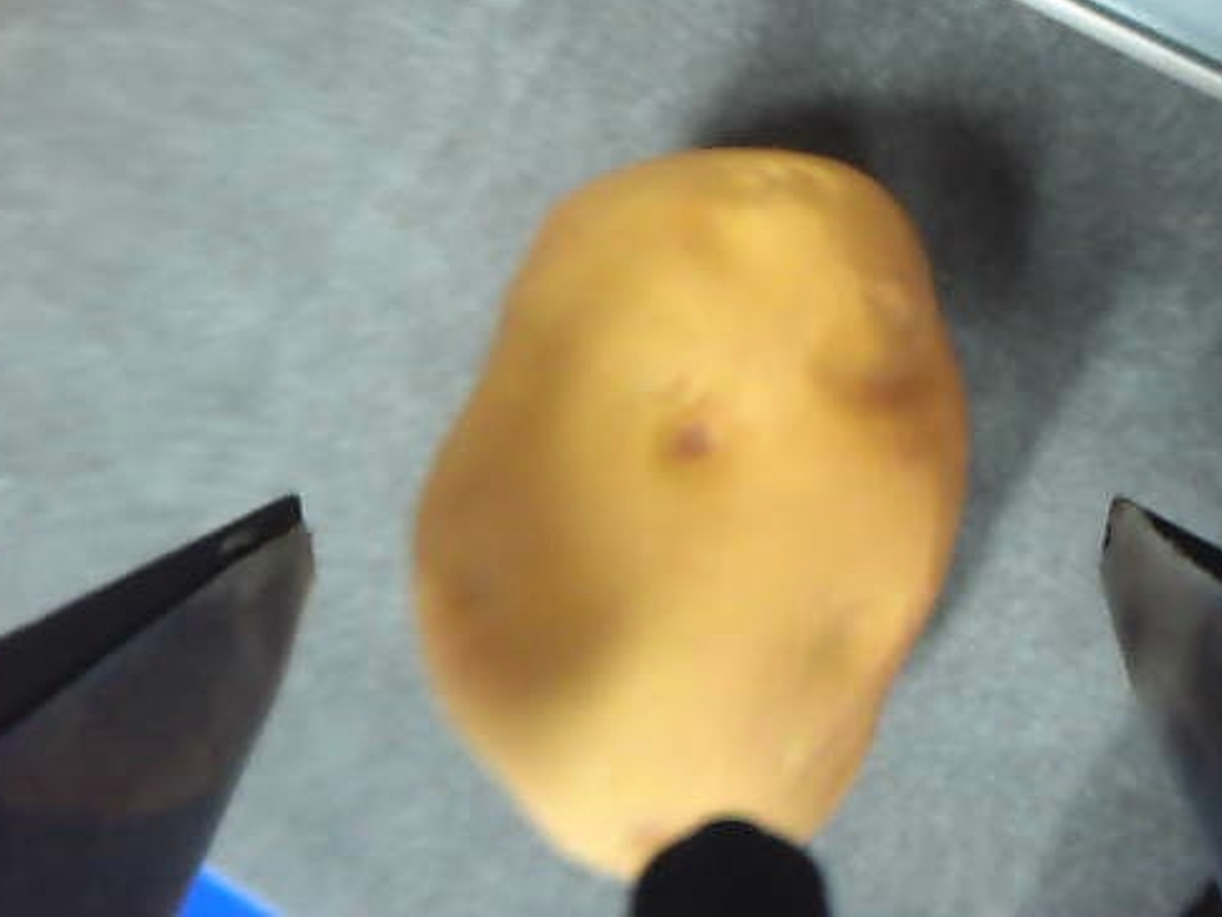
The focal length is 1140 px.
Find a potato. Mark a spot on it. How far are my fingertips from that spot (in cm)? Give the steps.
Where the fingertips would meet: at (711, 527), depth ≈ 13.4 cm
Potato: at (688, 519), depth ≈ 11.6 cm
Forward = object depth - fingertip depth = 11.6 - 13.4 = -1.8 cm
Right of the fingertips ≈ -0.2 cm
Down from the fingertips ≈ -0.4 cm
Distance = sqrt(forward^2 + right^2 + down^2) = sqrt((-1.8)^2 + (-0.2)^2 + (-0.4)^2) = 1.9 cm
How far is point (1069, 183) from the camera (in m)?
0.161
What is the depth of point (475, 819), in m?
0.189
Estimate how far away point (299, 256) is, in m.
0.183
